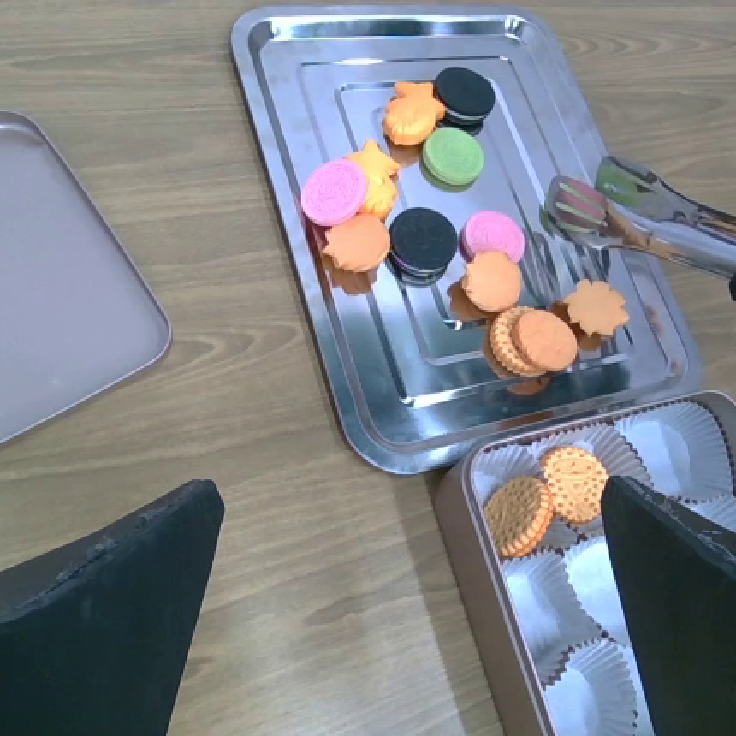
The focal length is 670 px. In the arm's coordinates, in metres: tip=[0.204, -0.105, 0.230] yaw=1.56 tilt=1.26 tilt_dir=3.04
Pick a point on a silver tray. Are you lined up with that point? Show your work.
Silver tray: pixel (416, 392)
Spot straight below the gripper: (307, 598)
Gap right in the image ≈ 0.061 m
Gap up in the image ≈ 0.124 m
Image right, in the arm's axes = (cos(yaw), sin(yaw)) = (cos(1.56), sin(1.56)) = (0.011, 1.000)
Image up, in the arm's axes = (-sin(yaw), cos(yaw)) = (-1.000, 0.011)
Move = gap right × image right + gap up × image up = 0.061 × (0.011, 1.000) + 0.124 × (-1.000, 0.011) = (-0.123, 0.062) m
Goal = tip + move = (0.204, -0.105) + (-0.123, 0.062) = (0.081, -0.043) m
Length of the move = √((-0.123)² + 0.062²) = 0.138 m
Lined up (within 0.02 m)? 0.138 ≥ 0.02, so no
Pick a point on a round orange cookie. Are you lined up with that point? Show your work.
Round orange cookie: pixel (519, 512)
Spot straight below the gripper: (307, 598)
Gap right in the image ≈ 0.110 m
Gap up in the image ≈ 0.044 m
Image right, in the arm's axes = (cos(yaw), sin(yaw)) = (cos(1.56), sin(1.56)) = (0.011, 1.000)
Image up, in the arm's axes = (-sin(yaw), cos(yaw)) = (-1.000, 0.011)
Move = gap right × image right + gap up × image up = 0.110 × (0.011, 1.000) + 0.044 × (-1.000, 0.011) = (-0.043, 0.110) m
Goal = tip + move = (0.204, -0.105) + (-0.043, 0.110) = (0.161, 0.005) m
Length of the move = √((-0.043)² + 0.110²) = 0.118 m
Lined up (within 0.02 m)? 0.118 ≥ 0.02, so no
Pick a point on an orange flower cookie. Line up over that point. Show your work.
Orange flower cookie: pixel (413, 115)
Spot straight below the gripper: (307, 598)
Gap right in the image ≈ 0.055 m
Gap up in the image ≈ 0.324 m
Image right, in the arm's axes = (cos(yaw), sin(yaw)) = (cos(1.56), sin(1.56)) = (0.011, 1.000)
Image up, in the arm's axes = (-sin(yaw), cos(yaw)) = (-1.000, 0.011)
Move = gap right × image right + gap up × image up = 0.055 × (0.011, 1.000) + 0.324 × (-1.000, 0.011) = (-0.323, 0.059) m
Goal = tip + move = (0.204, -0.105) + (-0.323, 0.059) = (-0.119, -0.046) m
Length of the move = √((-0.323)² + 0.059²) = 0.328 m
Already lined up (within 0.02 m)? 0.328 ≥ 0.02, so no
